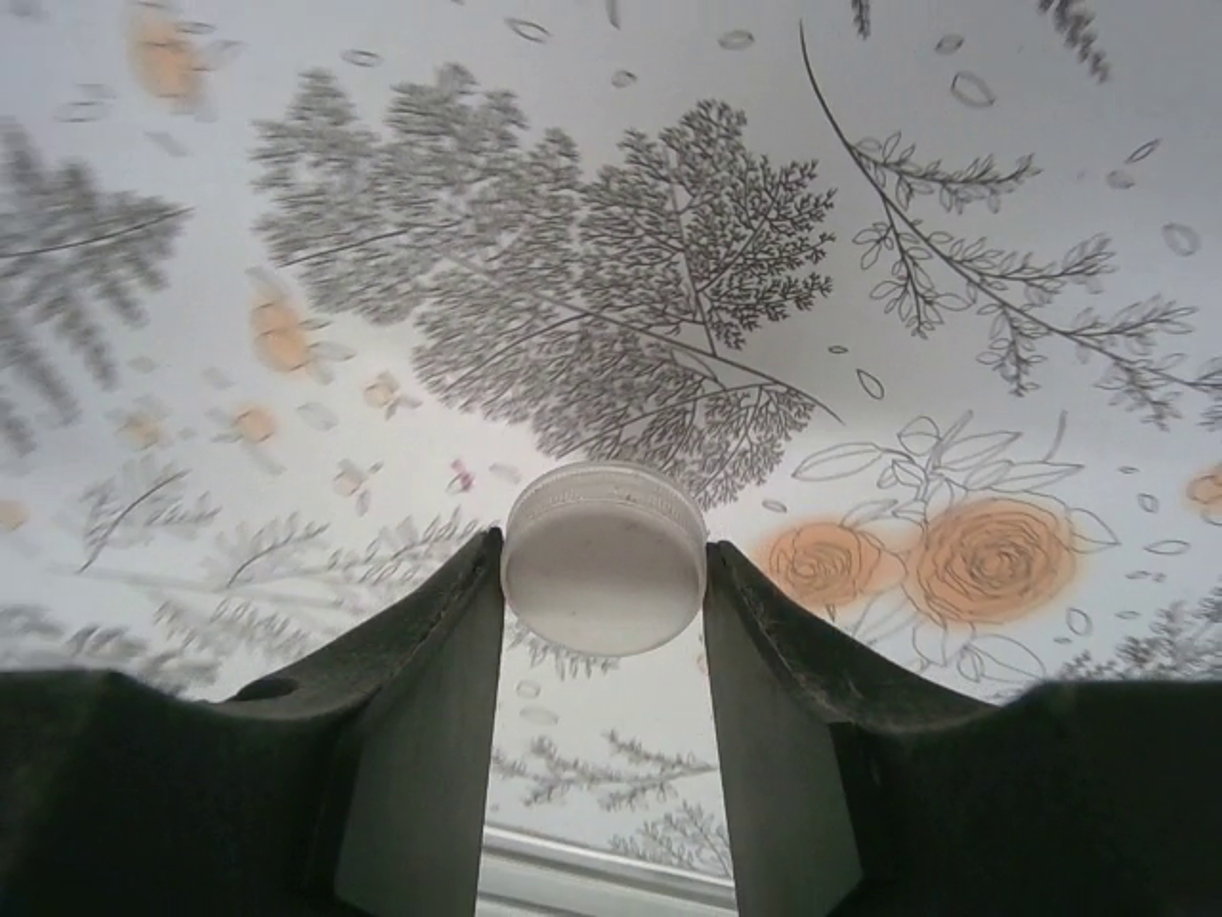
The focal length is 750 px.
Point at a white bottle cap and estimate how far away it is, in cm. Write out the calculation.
Position in the image: (604, 535)
Opposite edges: (503, 559), (705, 559)
Size in the image = 705 - 503 = 202 px
True size: about 3.7 cm
Distance = focal length * true size / size in the image = 750 * 3.7 / 202 = 13.7 cm
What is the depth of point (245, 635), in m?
0.23
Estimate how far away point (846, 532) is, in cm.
18.5
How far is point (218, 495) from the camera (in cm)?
20.0
